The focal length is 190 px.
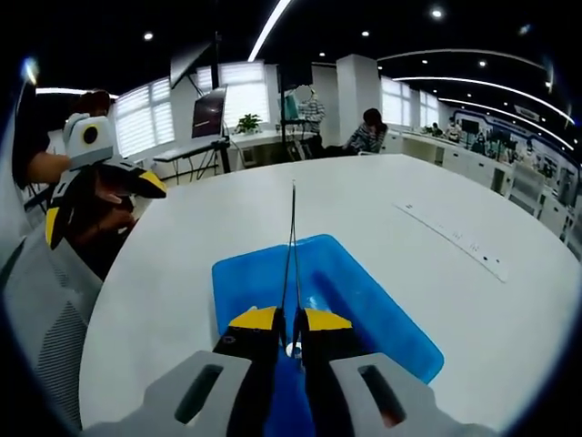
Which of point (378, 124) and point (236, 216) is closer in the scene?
point (236, 216)

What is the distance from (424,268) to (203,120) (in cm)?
98.3

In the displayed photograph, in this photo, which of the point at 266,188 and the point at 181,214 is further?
the point at 266,188

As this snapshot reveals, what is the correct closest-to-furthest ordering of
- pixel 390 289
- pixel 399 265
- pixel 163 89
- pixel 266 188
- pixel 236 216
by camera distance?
pixel 390 289 → pixel 399 265 → pixel 236 216 → pixel 266 188 → pixel 163 89

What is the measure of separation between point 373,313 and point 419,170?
707 millimetres

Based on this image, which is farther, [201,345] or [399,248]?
[399,248]

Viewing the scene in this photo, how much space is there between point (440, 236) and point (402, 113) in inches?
233.13

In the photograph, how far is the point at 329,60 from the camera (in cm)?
344.6

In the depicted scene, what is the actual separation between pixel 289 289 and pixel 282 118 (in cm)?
182.7

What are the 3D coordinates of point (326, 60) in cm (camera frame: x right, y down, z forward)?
(84.1, -400.6, 346.0)

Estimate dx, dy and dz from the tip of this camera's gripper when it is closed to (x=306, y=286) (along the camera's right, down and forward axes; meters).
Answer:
(0.012, 0.007, 0.073)

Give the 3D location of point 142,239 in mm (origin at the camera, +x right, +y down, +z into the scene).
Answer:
(-300, 35, 299)

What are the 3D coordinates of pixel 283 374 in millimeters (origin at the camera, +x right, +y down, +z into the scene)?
(-7, 119, 116)

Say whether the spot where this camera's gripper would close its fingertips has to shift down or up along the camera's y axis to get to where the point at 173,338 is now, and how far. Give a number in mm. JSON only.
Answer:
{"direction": "down", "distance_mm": 54}

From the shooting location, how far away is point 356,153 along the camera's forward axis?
1978mm

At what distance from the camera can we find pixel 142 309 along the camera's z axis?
16.3cm

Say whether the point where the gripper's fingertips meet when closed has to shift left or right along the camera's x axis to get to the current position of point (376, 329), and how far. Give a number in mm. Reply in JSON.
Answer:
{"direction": "right", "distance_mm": 64}

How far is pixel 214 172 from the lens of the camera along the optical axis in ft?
11.357

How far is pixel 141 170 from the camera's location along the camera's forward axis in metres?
0.183

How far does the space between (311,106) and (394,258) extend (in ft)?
6.989

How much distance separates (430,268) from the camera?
20.1cm

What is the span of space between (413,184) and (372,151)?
168.1 centimetres

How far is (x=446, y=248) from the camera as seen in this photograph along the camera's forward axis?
0.228 metres

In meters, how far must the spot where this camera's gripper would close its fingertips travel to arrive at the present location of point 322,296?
0.068

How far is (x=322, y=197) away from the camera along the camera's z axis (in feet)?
1.352

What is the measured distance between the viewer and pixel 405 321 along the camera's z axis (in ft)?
0.333

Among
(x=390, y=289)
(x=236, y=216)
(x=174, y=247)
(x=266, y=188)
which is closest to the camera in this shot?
(x=390, y=289)
